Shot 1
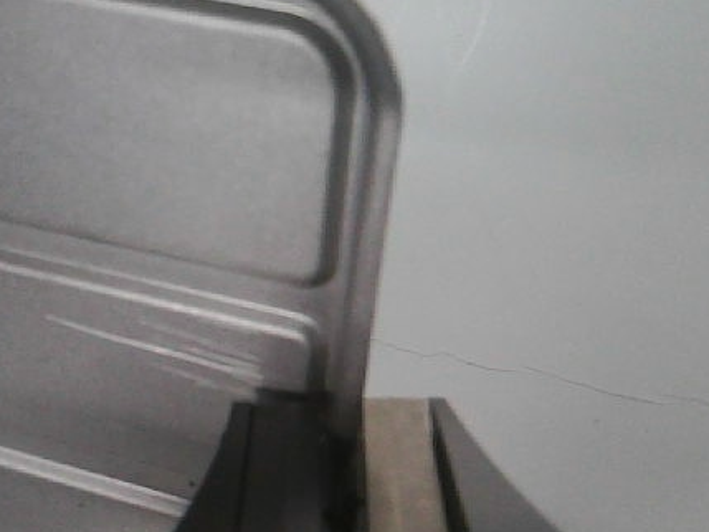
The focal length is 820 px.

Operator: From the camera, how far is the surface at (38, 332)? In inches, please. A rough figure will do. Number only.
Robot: 5
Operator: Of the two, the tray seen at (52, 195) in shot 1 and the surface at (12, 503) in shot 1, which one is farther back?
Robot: surface at (12, 503) in shot 1
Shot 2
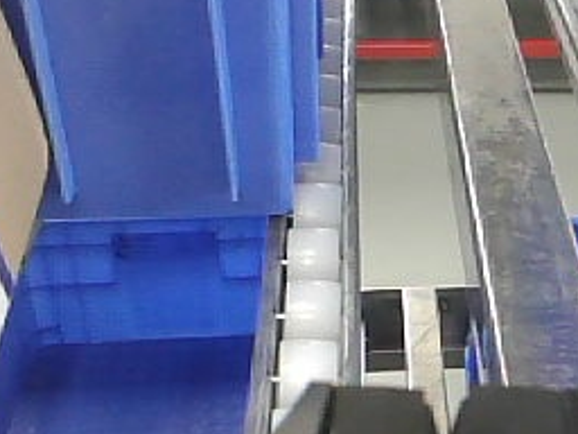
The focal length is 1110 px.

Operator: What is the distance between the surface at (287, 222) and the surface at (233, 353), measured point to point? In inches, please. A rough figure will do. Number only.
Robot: 22
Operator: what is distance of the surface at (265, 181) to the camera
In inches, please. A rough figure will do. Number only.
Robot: 18
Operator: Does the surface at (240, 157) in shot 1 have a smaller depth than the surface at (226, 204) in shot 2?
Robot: yes
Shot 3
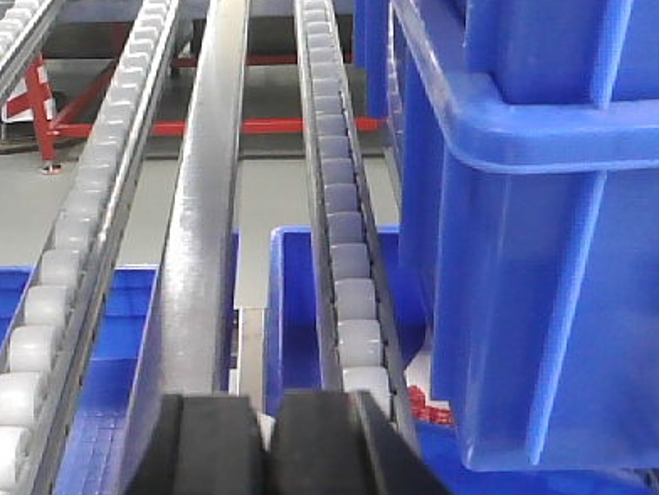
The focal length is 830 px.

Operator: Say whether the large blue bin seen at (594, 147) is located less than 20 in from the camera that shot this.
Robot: yes
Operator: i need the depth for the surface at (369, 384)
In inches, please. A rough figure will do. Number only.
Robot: 16
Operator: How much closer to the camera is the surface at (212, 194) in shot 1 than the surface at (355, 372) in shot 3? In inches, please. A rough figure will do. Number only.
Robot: 11
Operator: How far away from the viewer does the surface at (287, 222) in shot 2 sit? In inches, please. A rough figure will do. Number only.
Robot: 19
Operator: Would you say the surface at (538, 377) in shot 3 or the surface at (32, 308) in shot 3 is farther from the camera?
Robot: surface at (32, 308) in shot 3
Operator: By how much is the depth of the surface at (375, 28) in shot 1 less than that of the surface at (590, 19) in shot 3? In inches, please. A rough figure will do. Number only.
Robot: 6
